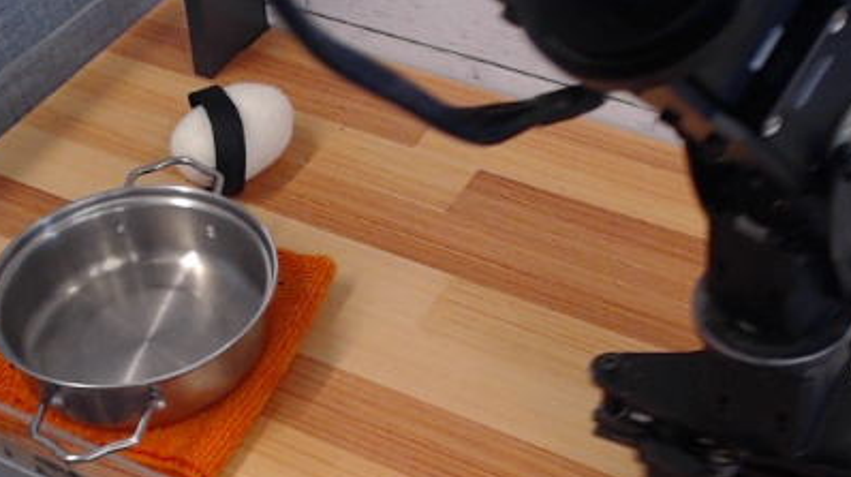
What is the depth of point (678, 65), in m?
0.207
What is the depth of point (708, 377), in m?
0.342
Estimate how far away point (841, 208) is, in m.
0.273
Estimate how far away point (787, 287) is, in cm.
30.1
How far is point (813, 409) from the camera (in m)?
0.339
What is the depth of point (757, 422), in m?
0.344
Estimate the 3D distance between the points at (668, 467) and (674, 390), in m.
0.023
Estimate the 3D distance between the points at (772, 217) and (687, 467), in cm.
9.9
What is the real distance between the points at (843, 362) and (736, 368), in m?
0.046
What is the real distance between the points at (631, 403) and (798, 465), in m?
0.058
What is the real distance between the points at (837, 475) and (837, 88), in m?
0.141
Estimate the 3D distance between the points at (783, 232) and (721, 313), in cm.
3.7
